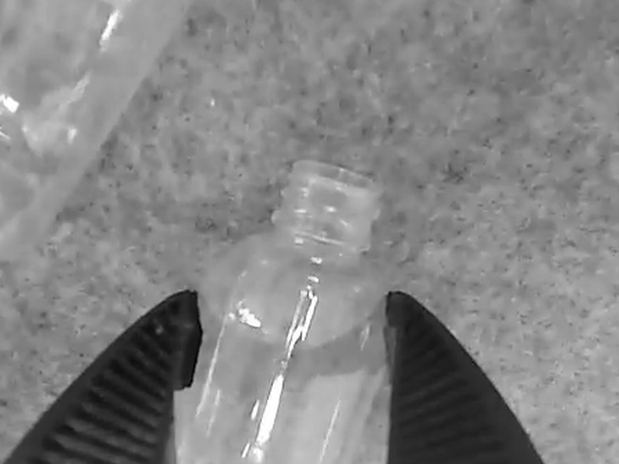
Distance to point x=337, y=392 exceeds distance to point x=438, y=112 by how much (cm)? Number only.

2.5

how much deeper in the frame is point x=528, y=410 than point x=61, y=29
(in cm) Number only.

4.3

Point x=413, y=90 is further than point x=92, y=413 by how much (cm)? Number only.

3.9

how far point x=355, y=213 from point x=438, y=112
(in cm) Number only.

2.9

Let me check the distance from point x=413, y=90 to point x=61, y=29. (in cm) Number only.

7.2

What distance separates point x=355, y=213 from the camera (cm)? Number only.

14.1

